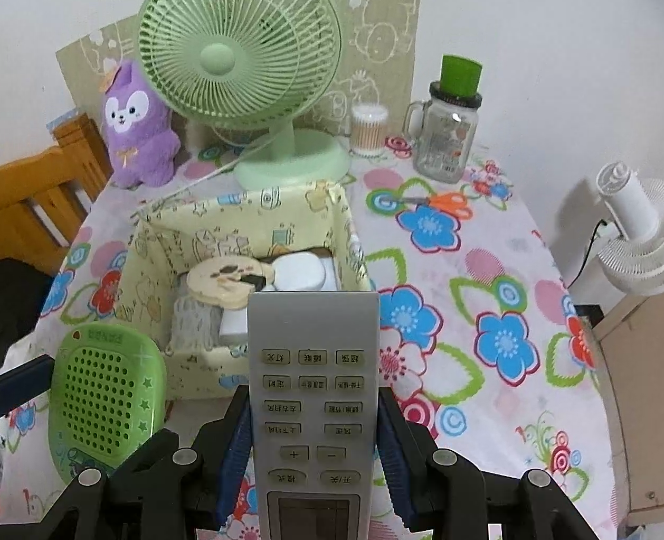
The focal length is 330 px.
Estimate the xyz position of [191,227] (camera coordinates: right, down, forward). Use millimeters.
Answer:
(-133, -43, 289)

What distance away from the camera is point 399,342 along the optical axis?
0.301 m

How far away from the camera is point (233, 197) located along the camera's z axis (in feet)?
0.927

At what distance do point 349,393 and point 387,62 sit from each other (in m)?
0.519

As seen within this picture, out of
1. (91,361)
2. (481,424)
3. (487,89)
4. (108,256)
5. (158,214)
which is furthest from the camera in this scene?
(487,89)

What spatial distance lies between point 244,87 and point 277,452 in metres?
0.308

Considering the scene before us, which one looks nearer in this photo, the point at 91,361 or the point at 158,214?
the point at 91,361

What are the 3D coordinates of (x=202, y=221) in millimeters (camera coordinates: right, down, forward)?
(-120, -49, 288)

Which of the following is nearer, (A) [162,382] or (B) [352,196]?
(A) [162,382]

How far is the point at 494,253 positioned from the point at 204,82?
1.250 feet

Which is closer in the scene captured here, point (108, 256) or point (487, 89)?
point (108, 256)

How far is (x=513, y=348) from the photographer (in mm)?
295

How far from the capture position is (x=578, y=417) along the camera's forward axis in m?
0.242

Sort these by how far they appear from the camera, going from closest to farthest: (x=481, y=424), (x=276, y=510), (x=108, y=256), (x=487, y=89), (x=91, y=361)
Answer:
(x=276, y=510)
(x=91, y=361)
(x=481, y=424)
(x=108, y=256)
(x=487, y=89)

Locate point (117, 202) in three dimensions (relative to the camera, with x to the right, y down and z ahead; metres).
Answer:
(-0.356, -0.126, 0.455)

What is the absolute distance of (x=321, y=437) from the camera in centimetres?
9.9

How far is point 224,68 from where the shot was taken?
0.253m

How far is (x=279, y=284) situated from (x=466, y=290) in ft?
0.661

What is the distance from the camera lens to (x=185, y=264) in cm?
32.6

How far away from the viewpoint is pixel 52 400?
0.109 m

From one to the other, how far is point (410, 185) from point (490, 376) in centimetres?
28.7

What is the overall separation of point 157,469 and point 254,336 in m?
0.054

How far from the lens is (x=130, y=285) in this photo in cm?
23.5
